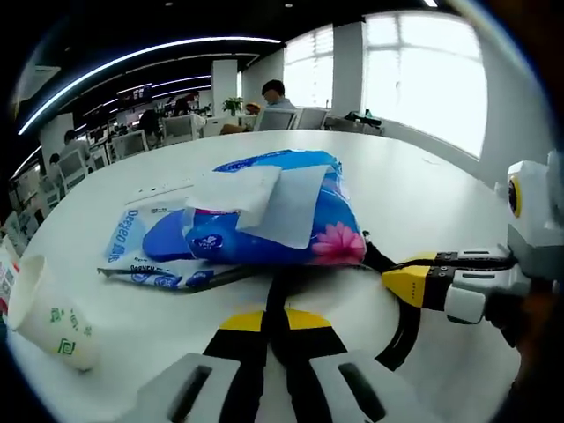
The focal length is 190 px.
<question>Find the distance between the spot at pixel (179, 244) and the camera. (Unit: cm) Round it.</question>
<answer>around 17 cm</answer>
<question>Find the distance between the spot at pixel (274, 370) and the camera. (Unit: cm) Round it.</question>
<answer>around 10 cm</answer>
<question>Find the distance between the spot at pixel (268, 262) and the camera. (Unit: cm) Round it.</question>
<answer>around 14 cm</answer>
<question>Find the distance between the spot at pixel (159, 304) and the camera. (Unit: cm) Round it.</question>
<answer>around 13 cm</answer>
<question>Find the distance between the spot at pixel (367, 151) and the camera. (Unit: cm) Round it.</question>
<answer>around 66 cm</answer>
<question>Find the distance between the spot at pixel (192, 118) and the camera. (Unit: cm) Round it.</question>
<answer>around 230 cm</answer>
